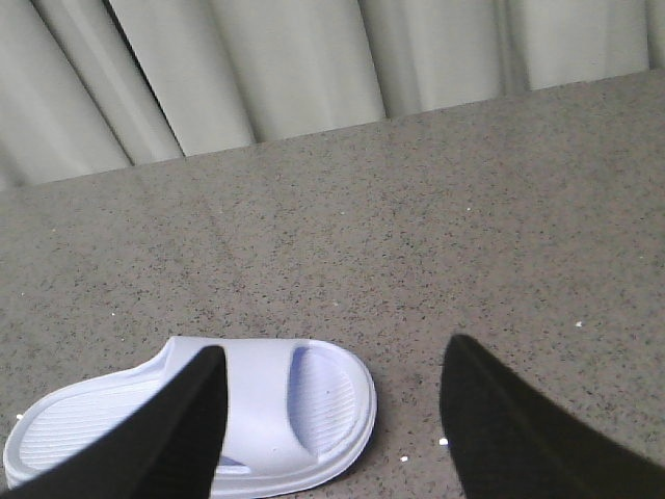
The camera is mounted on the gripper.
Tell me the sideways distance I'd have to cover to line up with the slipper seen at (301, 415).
Just about 1.9 cm left.

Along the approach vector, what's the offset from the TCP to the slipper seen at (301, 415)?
Estimated 14.9 cm.

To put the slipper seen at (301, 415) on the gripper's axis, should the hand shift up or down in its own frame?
Move the gripper down.

